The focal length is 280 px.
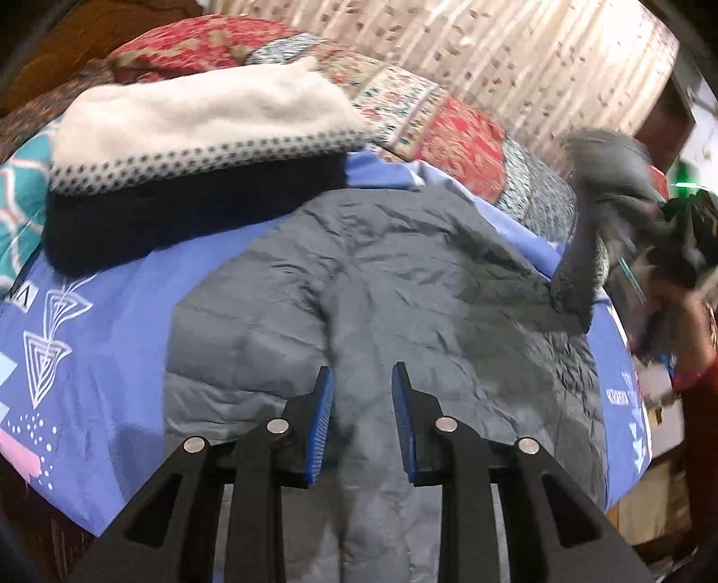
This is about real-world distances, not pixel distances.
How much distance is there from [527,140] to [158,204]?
158.5cm

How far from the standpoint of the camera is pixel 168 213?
237 millimetres

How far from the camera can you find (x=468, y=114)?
64.0 cm

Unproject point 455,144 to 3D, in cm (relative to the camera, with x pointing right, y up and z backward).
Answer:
(22.3, 37.1, -53.8)

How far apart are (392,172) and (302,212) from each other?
233 mm

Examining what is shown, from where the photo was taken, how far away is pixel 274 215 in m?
0.34

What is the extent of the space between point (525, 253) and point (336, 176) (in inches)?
18.18

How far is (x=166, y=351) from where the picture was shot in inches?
7.80

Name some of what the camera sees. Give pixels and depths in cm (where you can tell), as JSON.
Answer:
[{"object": "blue printed sheet", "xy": [108, 323]}, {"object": "white-and-black knit", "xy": [189, 153], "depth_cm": 21.6}, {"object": "grey padded jacket", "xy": [382, 305]}]

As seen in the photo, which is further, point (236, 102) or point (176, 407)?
point (236, 102)

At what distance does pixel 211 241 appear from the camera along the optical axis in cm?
29.2

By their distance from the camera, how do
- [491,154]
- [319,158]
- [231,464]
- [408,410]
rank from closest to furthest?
[231,464], [408,410], [319,158], [491,154]

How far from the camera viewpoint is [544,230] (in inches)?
24.19

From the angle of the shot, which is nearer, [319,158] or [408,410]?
[408,410]

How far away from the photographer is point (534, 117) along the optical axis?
0.95 m

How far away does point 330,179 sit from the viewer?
360 millimetres

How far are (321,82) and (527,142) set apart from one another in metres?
1.33

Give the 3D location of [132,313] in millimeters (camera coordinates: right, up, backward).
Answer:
(-222, -10, -201)
